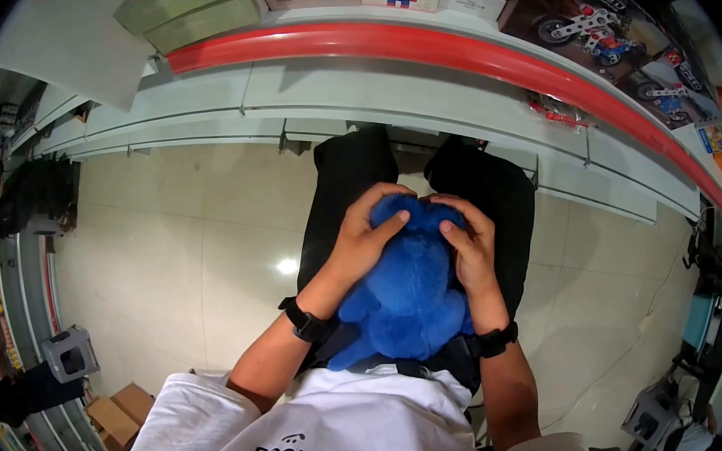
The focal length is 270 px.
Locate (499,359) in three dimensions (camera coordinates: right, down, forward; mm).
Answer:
(193, 183, 307)

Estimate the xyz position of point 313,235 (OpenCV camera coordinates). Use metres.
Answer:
(-0.074, 0.014, 0.413)

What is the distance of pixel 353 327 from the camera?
0.35 m

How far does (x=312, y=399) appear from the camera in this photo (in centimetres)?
31.3

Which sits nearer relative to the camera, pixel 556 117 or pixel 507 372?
pixel 507 372

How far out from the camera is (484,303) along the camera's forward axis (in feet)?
1.06

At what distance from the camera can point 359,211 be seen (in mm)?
314

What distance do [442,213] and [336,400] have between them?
279mm

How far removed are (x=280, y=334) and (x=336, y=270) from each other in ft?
0.37

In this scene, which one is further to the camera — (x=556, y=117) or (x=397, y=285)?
(x=556, y=117)

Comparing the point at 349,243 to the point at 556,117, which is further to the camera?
the point at 556,117

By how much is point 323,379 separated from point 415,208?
11.29 inches

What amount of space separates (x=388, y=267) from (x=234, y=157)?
0.96 m

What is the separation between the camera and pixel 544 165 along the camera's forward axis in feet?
2.50

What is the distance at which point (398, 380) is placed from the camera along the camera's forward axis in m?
0.33

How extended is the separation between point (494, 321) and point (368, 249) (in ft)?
0.66

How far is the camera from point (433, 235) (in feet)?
1.07

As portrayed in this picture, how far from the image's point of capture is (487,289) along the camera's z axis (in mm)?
318

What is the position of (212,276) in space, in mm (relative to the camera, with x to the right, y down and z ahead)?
(-656, 218, 1058)

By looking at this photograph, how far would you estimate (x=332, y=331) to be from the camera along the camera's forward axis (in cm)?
35.0

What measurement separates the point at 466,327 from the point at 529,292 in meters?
0.81
